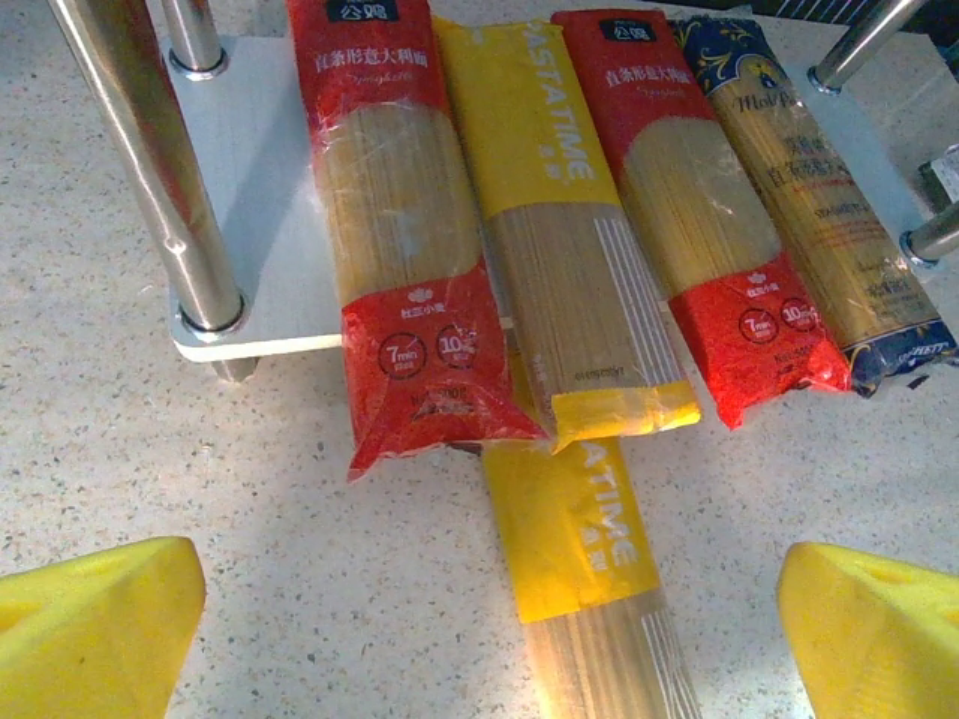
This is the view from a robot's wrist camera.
Q1. Which side of the gripper, right or left, faces away from the straight yellow pack at column 604, row 370 in the camera image?
A1. Left.

Q2. Suppose a robot drags the red spaghetti bag at column 757, row 337 a little to the right. Relative to the image, is that toward the centre or away from the centre?
A2. Away from the centre.

Q3. If this image is rotated 90 degrees counterclockwise, would the straight yellow pack at column 604, row 370 end up above or below the gripper?
A3. Above.

